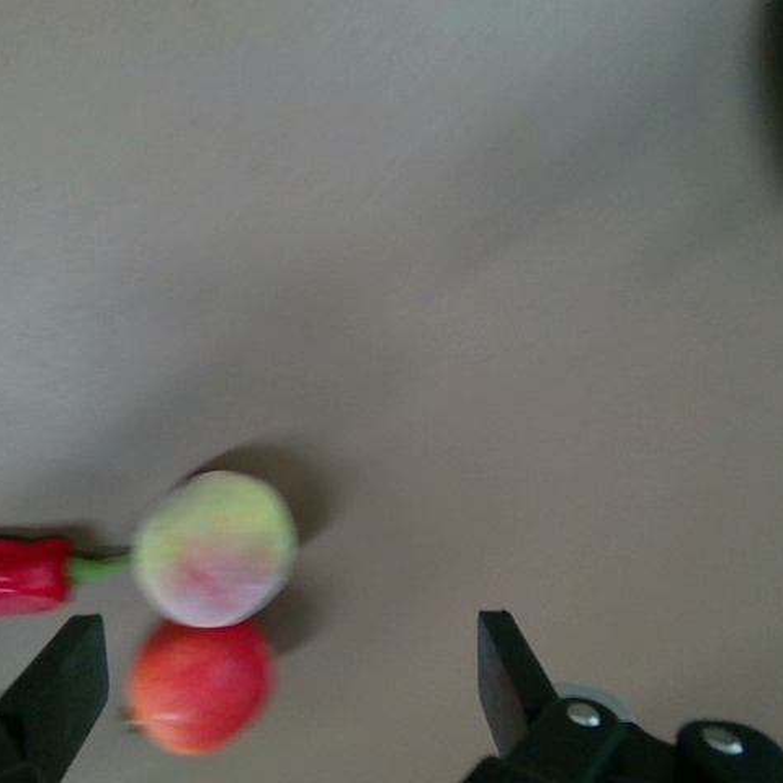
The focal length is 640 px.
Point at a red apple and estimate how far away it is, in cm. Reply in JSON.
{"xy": [201, 680], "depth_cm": 32.4}
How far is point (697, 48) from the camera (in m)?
0.271
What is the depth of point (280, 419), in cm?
33.7
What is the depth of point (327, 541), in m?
0.366
